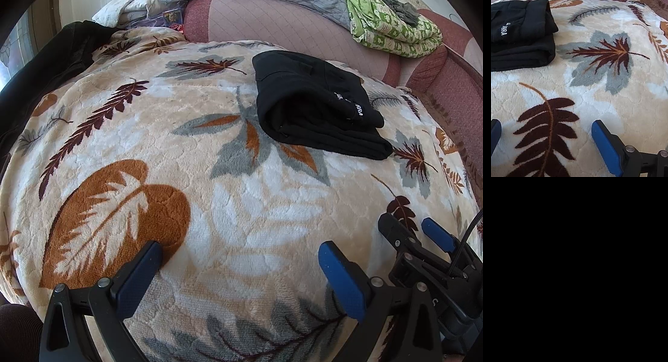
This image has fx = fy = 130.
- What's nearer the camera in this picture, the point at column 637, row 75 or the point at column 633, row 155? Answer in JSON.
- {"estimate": "point at column 633, row 155"}
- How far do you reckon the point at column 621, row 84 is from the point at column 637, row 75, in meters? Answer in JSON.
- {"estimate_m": 0.04}
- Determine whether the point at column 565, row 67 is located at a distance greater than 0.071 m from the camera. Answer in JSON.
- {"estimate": true}
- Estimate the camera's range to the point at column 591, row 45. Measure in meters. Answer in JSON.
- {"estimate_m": 0.21}
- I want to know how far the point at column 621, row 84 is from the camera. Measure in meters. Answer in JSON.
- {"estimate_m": 0.17}
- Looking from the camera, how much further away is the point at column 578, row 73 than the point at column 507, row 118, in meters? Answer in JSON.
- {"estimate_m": 0.05}
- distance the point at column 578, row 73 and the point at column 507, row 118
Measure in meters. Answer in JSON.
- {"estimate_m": 0.10}
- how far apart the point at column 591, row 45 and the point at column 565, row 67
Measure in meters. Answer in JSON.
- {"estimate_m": 0.07}
